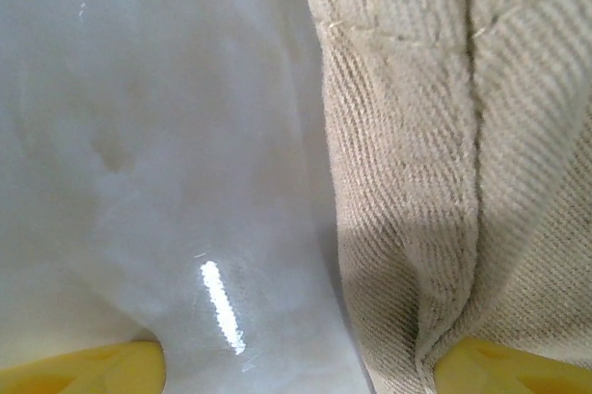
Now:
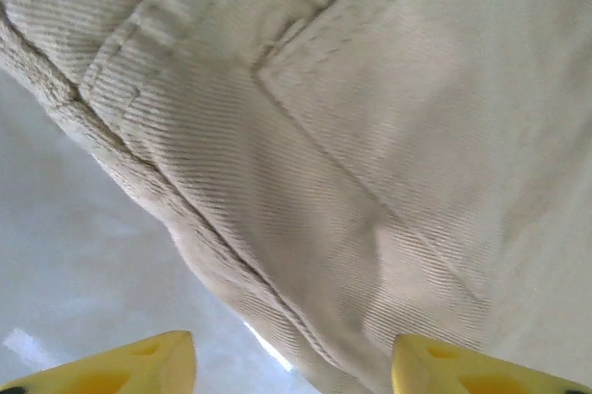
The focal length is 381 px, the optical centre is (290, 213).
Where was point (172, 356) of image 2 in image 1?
on the gripper
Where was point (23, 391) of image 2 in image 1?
on the gripper
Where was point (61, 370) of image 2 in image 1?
on the gripper
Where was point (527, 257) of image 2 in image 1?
hidden
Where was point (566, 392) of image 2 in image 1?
on the gripper
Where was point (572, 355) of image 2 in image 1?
out of view
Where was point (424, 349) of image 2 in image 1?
on the gripper
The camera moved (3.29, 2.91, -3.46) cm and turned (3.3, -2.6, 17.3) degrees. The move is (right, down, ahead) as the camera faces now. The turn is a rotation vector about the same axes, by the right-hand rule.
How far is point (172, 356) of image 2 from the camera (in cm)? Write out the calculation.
Same point in image 1: it moves with the camera, so can't triangulate
Depth ≈ 7.8 cm
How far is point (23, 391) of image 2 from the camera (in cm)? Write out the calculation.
Same point in image 1: it moves with the camera, so can't triangulate
Depth ≈ 6.3 cm
